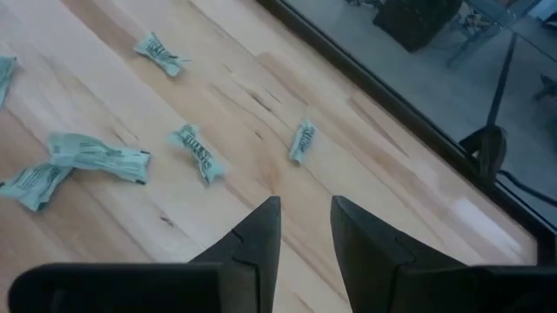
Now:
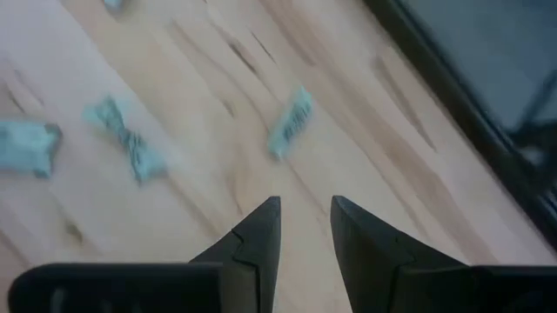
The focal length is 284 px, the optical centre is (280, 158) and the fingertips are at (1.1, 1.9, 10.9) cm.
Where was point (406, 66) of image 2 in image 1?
[372, 103]
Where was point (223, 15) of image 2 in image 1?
[242, 78]
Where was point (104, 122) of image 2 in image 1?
[184, 141]
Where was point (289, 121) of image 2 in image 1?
[301, 139]
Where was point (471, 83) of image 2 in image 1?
[423, 113]
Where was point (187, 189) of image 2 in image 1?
[239, 188]
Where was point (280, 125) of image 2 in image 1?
[296, 142]
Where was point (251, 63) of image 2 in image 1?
[268, 106]
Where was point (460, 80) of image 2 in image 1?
[415, 110]
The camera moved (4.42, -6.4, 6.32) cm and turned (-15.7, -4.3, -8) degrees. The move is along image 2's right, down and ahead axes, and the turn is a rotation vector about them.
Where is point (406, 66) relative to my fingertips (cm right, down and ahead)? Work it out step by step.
In image 1: (372, 103)
Lens distortion: small
Without the rotation = (372, 103) rotated by (15.7, 4.3, 8) degrees = (420, 30)
Parallax in y = 30 - 66 = -36 px
Pixels from centre = 30 - 158 = -128 px
Depth = (focal length * move down - pixels from centre * move ahead) / parallax = (284 * (-6.4) - (-128) * 6.32) / (-36) = (-1817.6 - (-808.96)) / (-36) = -1008.64 / (-36) = 28.0 cm
Right of the camera ≈ 12.7 cm
Down from the camera ≈ -9.2 cm
Offset = (right, down, depth) - fingertips = (12.7, -9.2, 28.0) - (1.1, 1.9, 10.9) = (11.6, -11.1, 17.1) cm
Would closing now pinch that exact spot? no
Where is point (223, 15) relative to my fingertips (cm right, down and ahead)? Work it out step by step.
In image 1: (242, 78)
Lens distortion: small
Without the rotation = (242, 78) rotated by (15.7, 4.3, 8) degrees = (279, -18)
Parallax in x = 279 - 223 = 56 px
Pixels from centre = 279 - 280 = -1 px
Depth = (focal length * move right - pixels from centre * move ahead) / parallax = (284 * 4.42 - (-1) * 6.32) / 56 = (1255.28 - (-6.32)) / 56 = 1261.6 / 56 = 22.5 cm
Right of the camera ≈ -4.6 cm
Down from the camera ≈ -11.5 cm
Offset = (right, down, depth) - fingertips = (-4.6, -11.5, 22.5) - (1.1, 1.9, 10.9) = (-5.7, -13.4, 11.6) cm
Would closing now pinch that exact spot? no
